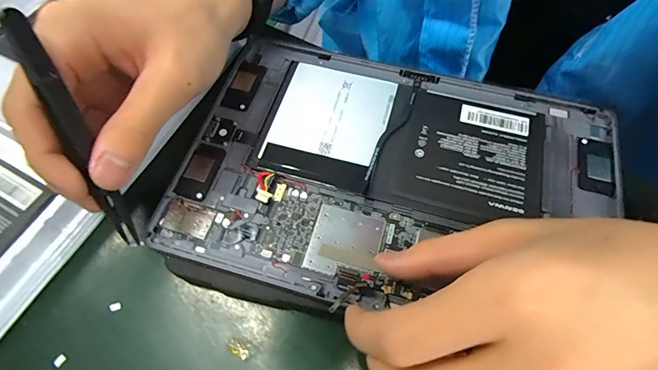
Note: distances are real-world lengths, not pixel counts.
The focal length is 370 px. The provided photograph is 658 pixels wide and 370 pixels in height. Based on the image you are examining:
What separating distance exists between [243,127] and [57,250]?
133mm

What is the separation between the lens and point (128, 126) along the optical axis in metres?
0.167

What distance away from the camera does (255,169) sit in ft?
0.737

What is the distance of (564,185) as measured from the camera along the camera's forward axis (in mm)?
221

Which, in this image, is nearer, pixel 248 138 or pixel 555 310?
pixel 555 310

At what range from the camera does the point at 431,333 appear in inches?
4.93

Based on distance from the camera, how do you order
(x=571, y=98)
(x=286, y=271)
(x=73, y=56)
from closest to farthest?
(x=73, y=56), (x=286, y=271), (x=571, y=98)

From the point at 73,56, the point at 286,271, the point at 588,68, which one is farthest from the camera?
the point at 588,68

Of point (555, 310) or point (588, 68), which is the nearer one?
point (555, 310)

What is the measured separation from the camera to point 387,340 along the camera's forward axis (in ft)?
0.430

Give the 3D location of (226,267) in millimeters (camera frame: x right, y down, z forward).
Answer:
(-56, 45, 198)

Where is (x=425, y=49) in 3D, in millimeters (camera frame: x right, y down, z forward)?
(70, -98, 264)

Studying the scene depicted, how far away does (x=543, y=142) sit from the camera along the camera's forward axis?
232mm

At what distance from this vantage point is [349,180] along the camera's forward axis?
0.725 feet

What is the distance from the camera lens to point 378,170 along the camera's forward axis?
0.223 m

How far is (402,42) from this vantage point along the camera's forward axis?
27.7 centimetres

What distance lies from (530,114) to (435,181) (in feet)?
0.282

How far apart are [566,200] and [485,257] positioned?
0.316 feet

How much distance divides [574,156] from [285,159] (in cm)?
18.1

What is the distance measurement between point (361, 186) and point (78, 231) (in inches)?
6.99

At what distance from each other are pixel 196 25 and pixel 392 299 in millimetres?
175

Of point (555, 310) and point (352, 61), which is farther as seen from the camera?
point (352, 61)

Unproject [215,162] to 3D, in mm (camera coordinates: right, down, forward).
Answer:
(-71, -14, 229)
